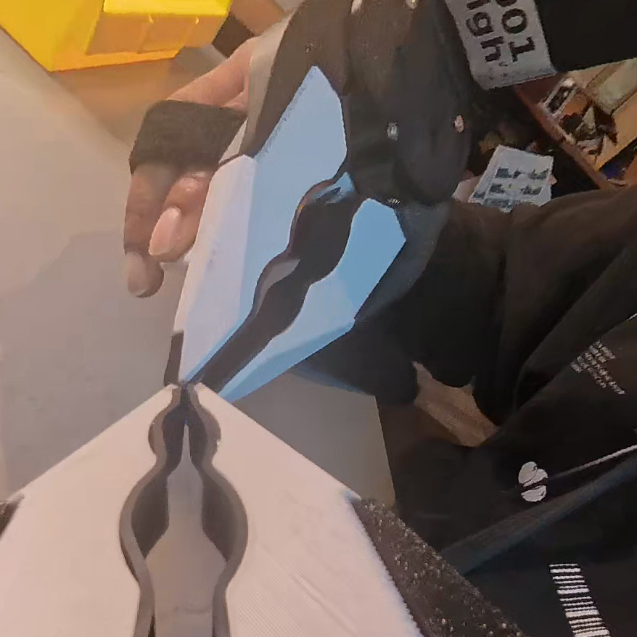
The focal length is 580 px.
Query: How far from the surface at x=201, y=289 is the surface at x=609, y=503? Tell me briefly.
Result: The surface at x=609, y=503 and the surface at x=201, y=289 sit about 7.3 in from each other.
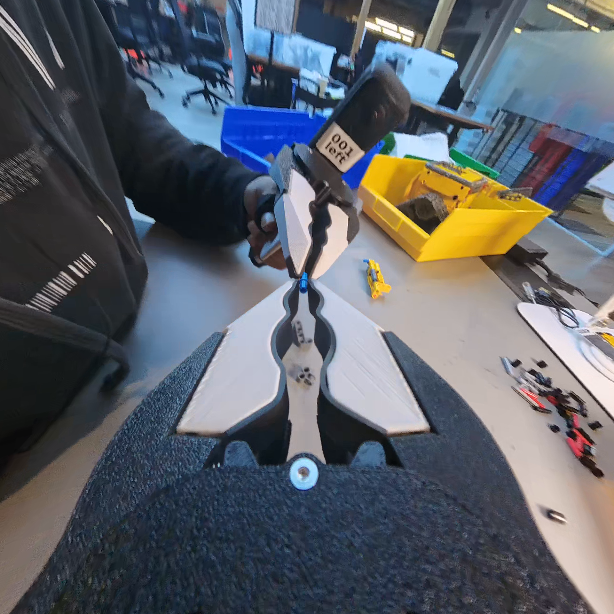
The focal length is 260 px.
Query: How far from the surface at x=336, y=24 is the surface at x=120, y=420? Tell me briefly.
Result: The surface at x=120, y=420 and the surface at x=336, y=24 sit about 280.8 in from each other.
